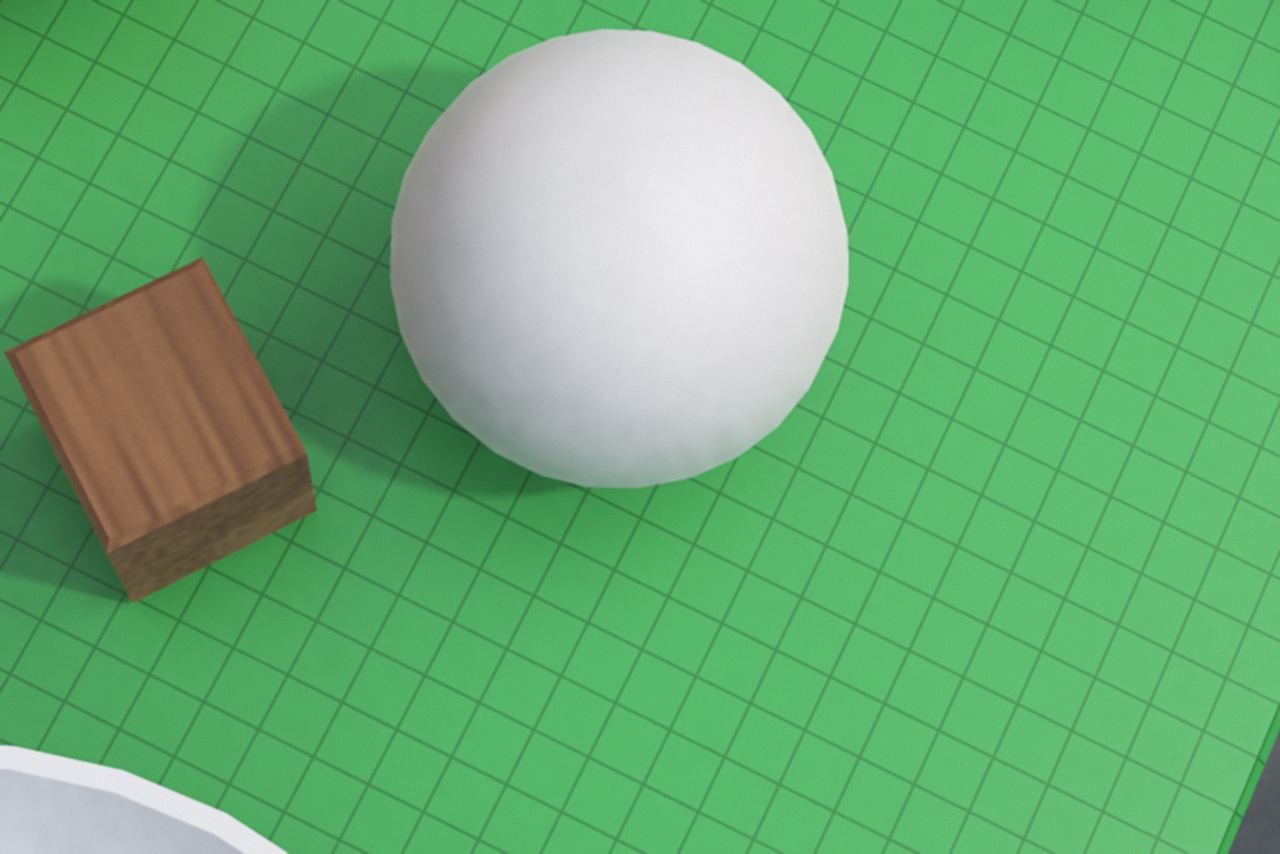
Quick one: depth of the point at (679, 851)? 0.398 m
Where along the depth axis is the point at (767, 391), counting from the camera? 0.370 m
Estimate how far the block seen at (166, 428) lies from the ball seen at (618, 258) in the physical scene. 0.070 m
How far are the point at (151, 827) and the point at (336, 174) from each other? 0.119 m
Quick one: depth of the block seen at (166, 428)? 0.372 m
What's the camera depth reading for the point at (602, 640)? 0.406 m
Along the viewing direction, how far away is the ball seen at (618, 258)? 0.354 m
Estimate depth: the point at (336, 174). 0.423 m
